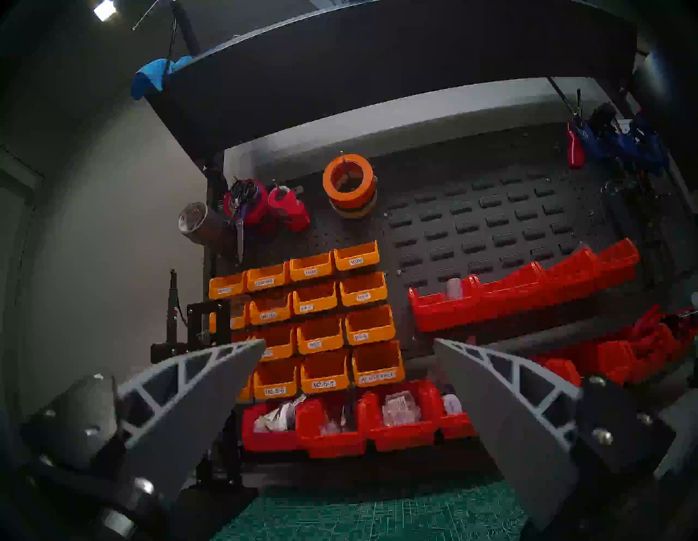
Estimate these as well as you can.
[request] Relative to the point at column 399, row 18, how far back does the point at column 360, row 82 sit?
[reply] 15.4cm.
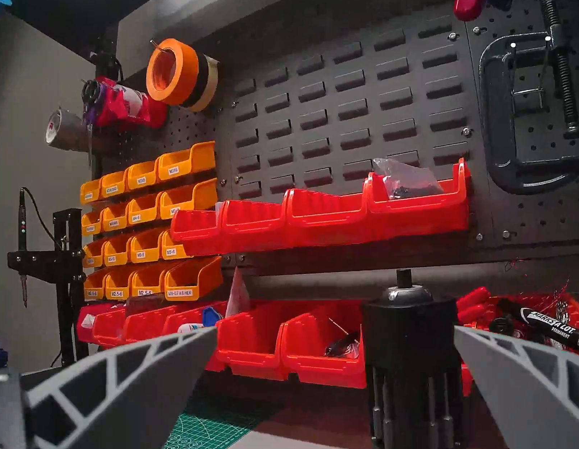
[request] Relative to the screwdriver at column 418, row 432, how far back does the point at column 480, row 207 sit?
[reply] 26.1cm.
